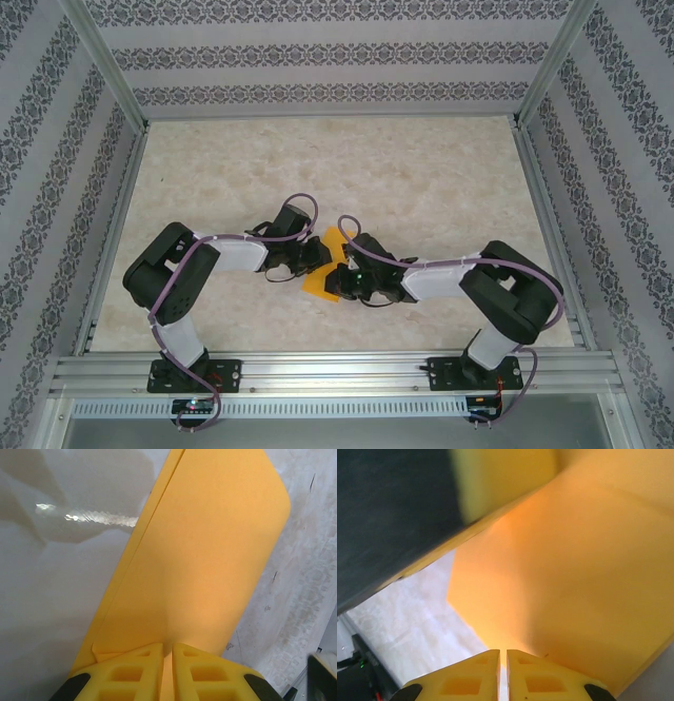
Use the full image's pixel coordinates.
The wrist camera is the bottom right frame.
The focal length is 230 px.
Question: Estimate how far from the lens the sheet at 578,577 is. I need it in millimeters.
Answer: about 77mm

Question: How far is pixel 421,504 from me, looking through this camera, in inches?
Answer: about 1.6in

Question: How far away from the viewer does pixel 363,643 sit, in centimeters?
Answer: about 35.8cm

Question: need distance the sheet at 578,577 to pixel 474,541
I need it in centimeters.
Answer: about 5.5cm

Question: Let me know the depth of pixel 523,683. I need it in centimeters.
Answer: about 6.4cm

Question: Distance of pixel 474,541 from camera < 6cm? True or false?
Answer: false

